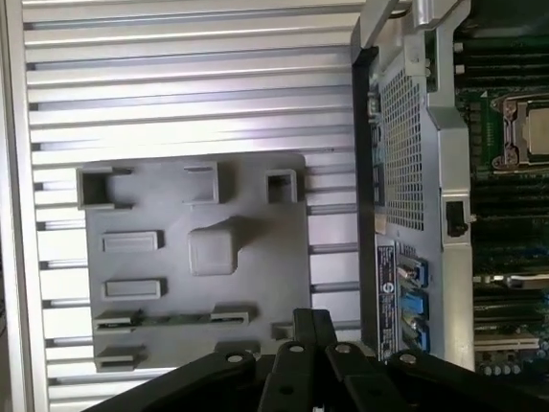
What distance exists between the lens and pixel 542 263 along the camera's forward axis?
12.08 inches

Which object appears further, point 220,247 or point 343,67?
point 343,67

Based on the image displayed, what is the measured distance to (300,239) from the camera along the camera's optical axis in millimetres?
373

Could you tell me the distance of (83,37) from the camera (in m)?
0.381

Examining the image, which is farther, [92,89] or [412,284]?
[92,89]

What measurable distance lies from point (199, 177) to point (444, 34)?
9.51 inches

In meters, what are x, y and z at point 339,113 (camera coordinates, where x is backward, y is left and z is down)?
(-0.376, -0.065, -0.093)

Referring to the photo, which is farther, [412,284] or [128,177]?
[128,177]

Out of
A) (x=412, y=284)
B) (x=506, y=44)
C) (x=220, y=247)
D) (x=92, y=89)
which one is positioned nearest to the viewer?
(x=220, y=247)

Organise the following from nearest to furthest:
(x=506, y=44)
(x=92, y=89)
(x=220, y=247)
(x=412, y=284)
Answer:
1. (x=220, y=247)
2. (x=412, y=284)
3. (x=506, y=44)
4. (x=92, y=89)

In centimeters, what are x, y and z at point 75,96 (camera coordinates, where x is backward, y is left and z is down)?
(-38.2, 20.1, -11.1)

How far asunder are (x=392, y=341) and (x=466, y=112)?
9.07 inches

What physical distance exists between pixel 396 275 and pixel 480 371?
4.89 inches

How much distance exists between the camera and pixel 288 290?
1.227ft

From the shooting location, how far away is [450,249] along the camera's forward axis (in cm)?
20.6

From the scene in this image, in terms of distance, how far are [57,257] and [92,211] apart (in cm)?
6.3

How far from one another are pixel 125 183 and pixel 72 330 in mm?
160

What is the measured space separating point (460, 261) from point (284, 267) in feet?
0.636

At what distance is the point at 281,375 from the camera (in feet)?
0.301

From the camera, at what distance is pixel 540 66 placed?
34.8 centimetres

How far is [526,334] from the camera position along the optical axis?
34.8 centimetres

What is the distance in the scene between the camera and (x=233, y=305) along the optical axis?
1.222ft

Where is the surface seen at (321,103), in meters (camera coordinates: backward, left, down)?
(-0.376, -0.047, -0.102)
